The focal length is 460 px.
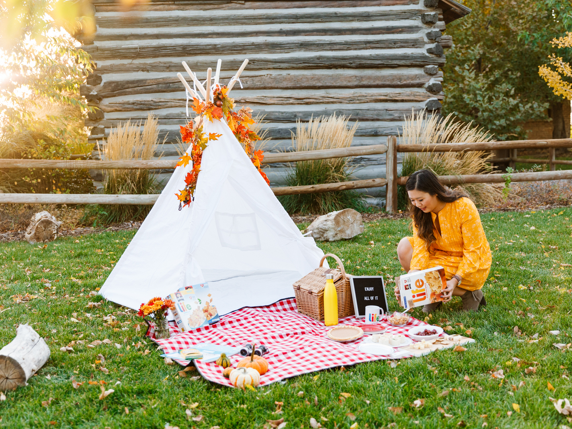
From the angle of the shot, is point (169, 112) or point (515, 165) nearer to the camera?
point (169, 112)

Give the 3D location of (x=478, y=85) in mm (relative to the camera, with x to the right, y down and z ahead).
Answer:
(5092, -3394, 12102)

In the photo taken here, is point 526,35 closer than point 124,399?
No

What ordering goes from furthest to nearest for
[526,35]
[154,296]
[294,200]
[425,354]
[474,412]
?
[526,35], [294,200], [154,296], [425,354], [474,412]

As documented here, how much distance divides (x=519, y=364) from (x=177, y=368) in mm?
1842

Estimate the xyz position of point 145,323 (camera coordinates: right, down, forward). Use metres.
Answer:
(-1.00, 0.78, 3.30)

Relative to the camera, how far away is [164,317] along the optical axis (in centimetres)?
307

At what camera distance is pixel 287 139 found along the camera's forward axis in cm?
816

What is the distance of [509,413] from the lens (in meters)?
2.00

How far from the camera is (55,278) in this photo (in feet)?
14.2

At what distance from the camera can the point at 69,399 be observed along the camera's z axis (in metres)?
2.27

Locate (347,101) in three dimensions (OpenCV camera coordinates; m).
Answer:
(1.09, -1.99, 8.08)

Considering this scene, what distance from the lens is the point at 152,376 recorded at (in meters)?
2.50

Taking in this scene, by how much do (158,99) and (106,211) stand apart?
92.3 inches

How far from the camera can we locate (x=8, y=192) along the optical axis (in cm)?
764

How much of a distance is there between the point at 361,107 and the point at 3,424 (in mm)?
7178

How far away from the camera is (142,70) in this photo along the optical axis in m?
8.00

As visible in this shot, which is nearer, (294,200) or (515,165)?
(294,200)

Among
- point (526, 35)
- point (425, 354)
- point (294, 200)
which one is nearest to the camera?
point (425, 354)

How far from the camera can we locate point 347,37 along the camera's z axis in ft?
26.4

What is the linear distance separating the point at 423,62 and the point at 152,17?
475 centimetres

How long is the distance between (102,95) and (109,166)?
85.3 inches

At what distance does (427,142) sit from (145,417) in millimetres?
6190
